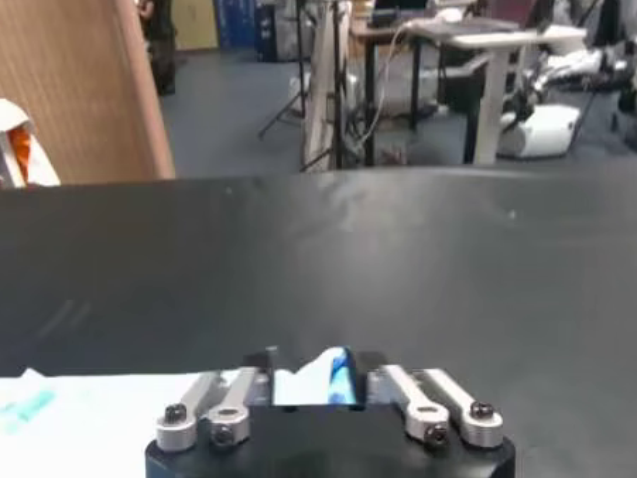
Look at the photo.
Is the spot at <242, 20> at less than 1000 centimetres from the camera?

Yes

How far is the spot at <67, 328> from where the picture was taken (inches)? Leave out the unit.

12.6

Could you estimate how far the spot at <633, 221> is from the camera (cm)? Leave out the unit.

41.4

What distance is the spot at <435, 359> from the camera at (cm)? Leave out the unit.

28.3

